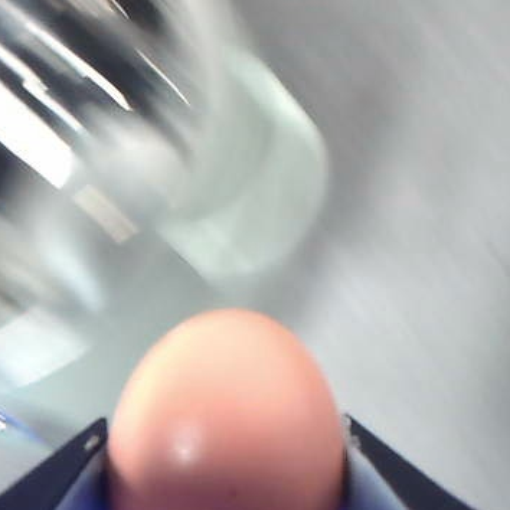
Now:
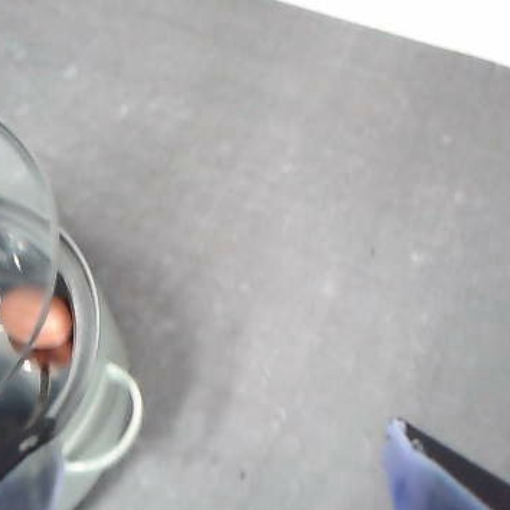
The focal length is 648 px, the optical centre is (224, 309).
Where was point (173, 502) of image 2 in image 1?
[401, 320]
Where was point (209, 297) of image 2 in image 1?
[416, 22]
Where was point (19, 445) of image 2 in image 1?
on the gripper
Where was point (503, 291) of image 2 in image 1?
out of view
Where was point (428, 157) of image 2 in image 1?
out of view
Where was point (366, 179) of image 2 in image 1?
out of view
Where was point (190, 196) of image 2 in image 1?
out of view
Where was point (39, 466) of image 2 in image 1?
on the gripper
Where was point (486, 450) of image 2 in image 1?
out of view
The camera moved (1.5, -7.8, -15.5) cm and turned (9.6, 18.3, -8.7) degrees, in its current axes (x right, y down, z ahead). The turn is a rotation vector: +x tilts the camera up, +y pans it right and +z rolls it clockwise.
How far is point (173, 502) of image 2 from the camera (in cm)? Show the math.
In image 1: (401, 320)
Lens distortion: small
Corrected for the turn = (401, 320) rotated by (-9.6, -18.3, 8.7) degrees = (180, 439)
Disparity in y = 439 - 502 = -63 px
Pixels from centre = 439 - 309 = 130 px
Depth = (focal length * move down - pixels from centre * move ahead) / disparity = (648 * (-7.8) - 130 * (-15.5)) / (-63) = (-5054.4 - (-2015)) / (-63) = -3039.4 / (-63) = 48.2 cm
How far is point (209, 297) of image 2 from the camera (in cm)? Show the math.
In image 1: (416, 22)
Lens distortion: small
Corrected for the turn = (416, 22) rotated by (-9.6, -18.3, 8.7) degrees = (229, 168)
Disparity in y = 168 - 297 = -129 px
Pixels from centre = 168 - 309 = -141 px
Depth = (focal length * move down - pixels from centre * move ahead) / disparity = (648 * (-7.8) - (-141) * (-15.5)) / (-129) = (-5054.4 - 2185.5) / (-129) = -7239.9 / (-129) = 56.1 cm
